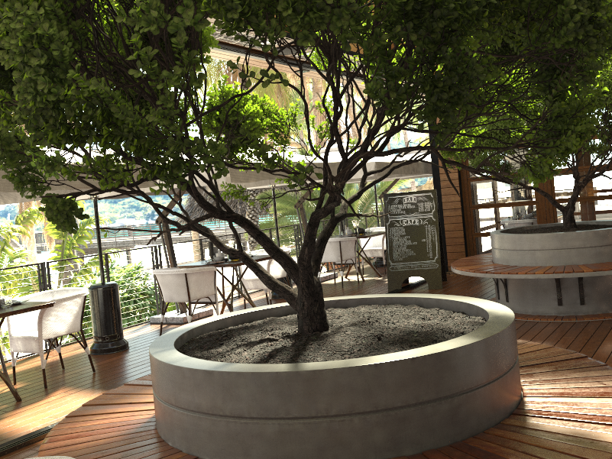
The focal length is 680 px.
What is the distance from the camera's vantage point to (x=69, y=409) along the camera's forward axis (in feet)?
17.1

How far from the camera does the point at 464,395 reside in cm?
243

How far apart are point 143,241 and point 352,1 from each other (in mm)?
45416

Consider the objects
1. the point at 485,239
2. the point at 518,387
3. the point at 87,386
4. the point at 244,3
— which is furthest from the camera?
the point at 485,239

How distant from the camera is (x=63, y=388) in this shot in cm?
591

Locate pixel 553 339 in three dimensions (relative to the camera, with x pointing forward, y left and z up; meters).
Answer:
(5.91, -2.16, -0.96)

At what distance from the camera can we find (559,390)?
2.85 metres

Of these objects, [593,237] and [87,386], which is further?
[593,237]

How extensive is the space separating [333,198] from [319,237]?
1.92 ft

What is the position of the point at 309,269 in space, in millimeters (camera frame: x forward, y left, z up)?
(2884, -17, -171)

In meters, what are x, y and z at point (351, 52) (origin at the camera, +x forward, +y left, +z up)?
(7.41, -0.51, 1.96)

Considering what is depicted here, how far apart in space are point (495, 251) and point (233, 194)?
4.35m

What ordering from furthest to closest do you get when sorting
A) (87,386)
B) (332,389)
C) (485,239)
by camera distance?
(485,239) → (87,386) → (332,389)

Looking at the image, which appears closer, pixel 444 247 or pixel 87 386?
pixel 87 386

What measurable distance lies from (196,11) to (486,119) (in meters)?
2.37

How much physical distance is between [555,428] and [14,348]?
513 cm

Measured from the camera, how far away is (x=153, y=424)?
2951mm

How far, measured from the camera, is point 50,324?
238 inches

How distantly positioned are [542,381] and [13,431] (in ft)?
12.0

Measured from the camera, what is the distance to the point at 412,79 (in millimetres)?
1766

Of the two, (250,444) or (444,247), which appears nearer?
(250,444)

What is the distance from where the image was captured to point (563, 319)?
6599 millimetres

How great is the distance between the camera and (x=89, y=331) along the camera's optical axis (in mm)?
13928
